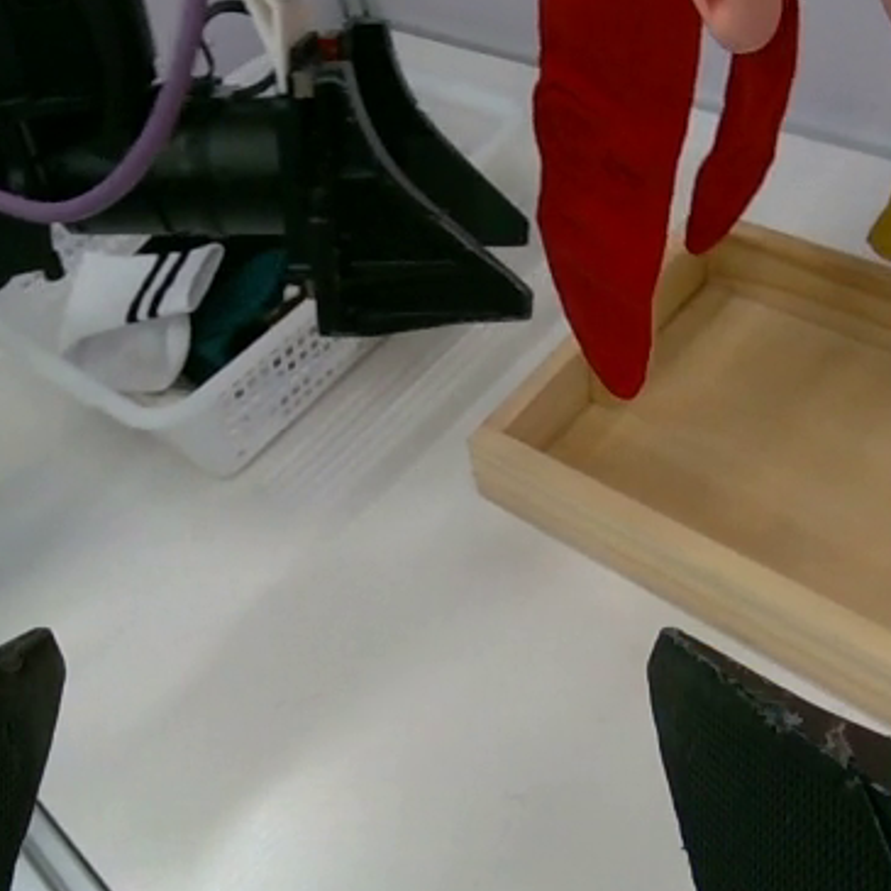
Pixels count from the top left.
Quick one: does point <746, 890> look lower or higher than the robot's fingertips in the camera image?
lower

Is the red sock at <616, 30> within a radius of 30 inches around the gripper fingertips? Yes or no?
yes

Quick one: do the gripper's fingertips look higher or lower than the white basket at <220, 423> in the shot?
lower

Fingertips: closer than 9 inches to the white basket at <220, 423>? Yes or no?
no

